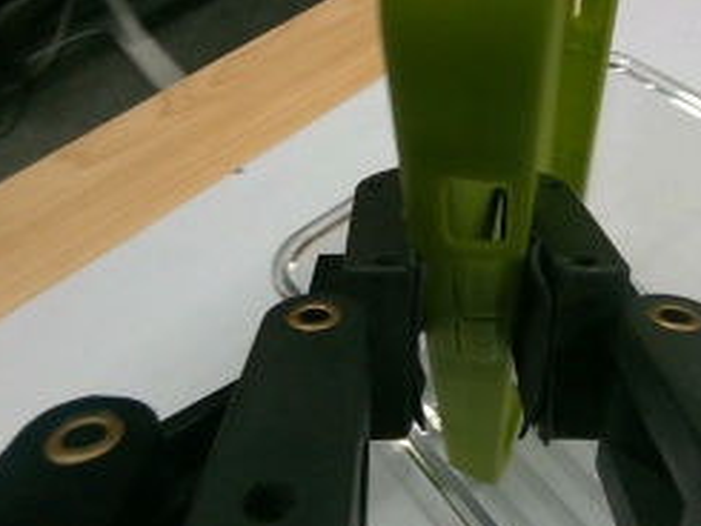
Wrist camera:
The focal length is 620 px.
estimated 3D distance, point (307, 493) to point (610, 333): 1.8 in
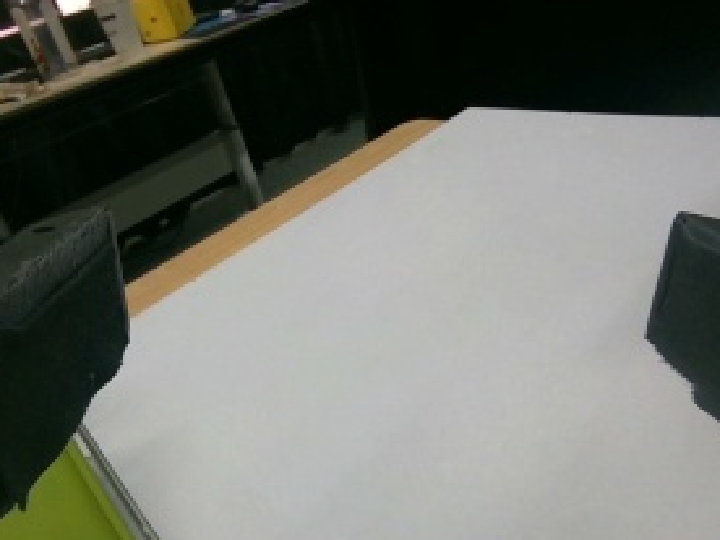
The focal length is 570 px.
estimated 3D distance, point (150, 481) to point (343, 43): 103.2 in
